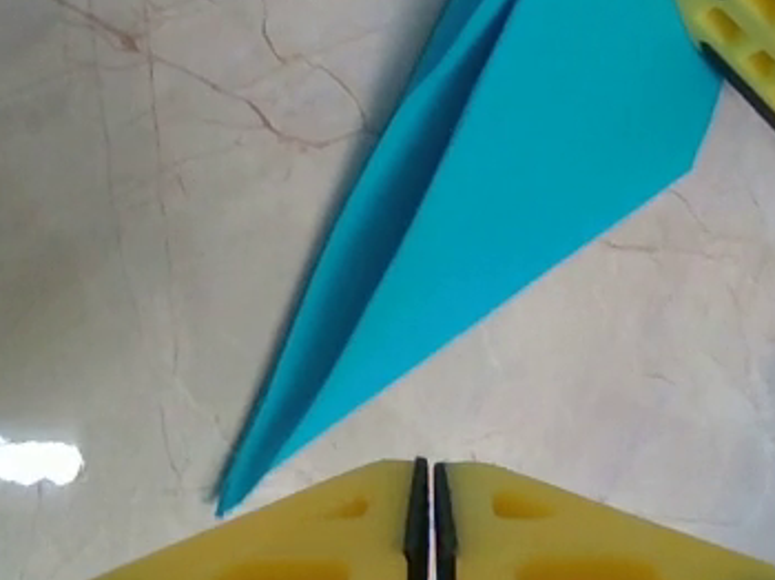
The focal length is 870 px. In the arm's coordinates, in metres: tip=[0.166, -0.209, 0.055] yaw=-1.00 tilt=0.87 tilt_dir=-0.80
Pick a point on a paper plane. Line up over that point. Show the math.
Paper plane: at (548, 131)
Where the gripper would land: (203, 379)
Offset right in the image ~ 0.075 m
Offset up in the image ~ 0.021 m
Image right, in the arm's axes = (cos(yaw), sin(yaw)) = (cos(-1.00), sin(-1.00)) = (0.540, -0.841)
Image up, in the arm's axes = (-sin(yaw), cos(yaw)) = (0.841, 0.540)
Move = offset right * image right + offset up * image up = 0.075 * (0.540, -0.841) + 0.021 * (0.841, 0.540) = (0.058, -0.052) m
Goal = tip + move = (0.166, -0.209) + (0.058, -0.052) = (0.224, -0.261) m
Length of the move = sqrt(0.058**2 + (-0.052)**2) = 0.078 m
Already lined up (within 0.02 m)? 0.078 >= 0.02, so no
